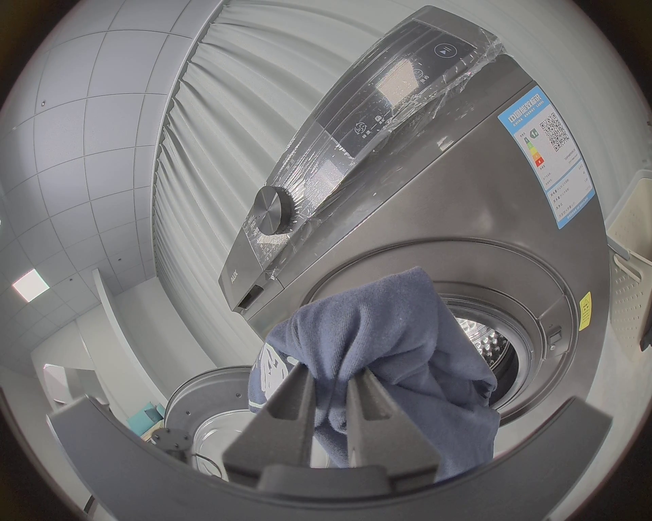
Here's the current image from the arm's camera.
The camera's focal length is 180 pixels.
What's the depth to the spot at (192, 296) in centimeters?
about 200cm
What's the depth to the spot at (318, 204) in centimeters?
about 17cm
What's the depth to the spot at (275, 104) in centimeters?
about 67cm
What's the depth to the spot at (195, 283) in centimeters?
about 177cm
